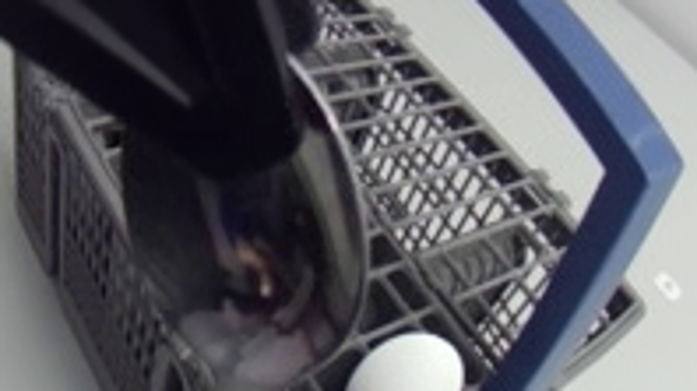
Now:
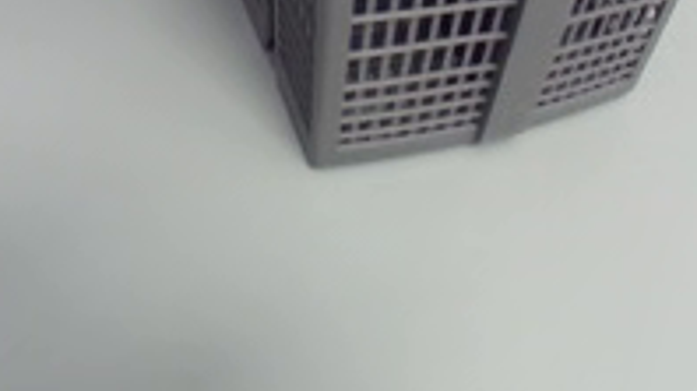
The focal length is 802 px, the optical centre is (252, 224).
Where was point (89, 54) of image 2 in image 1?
out of view
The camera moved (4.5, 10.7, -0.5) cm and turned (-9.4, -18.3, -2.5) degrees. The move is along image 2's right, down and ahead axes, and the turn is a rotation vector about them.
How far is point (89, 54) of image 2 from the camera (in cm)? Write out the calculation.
In image 1: out of view, so can't triangulate
Depth: about 32.7 cm
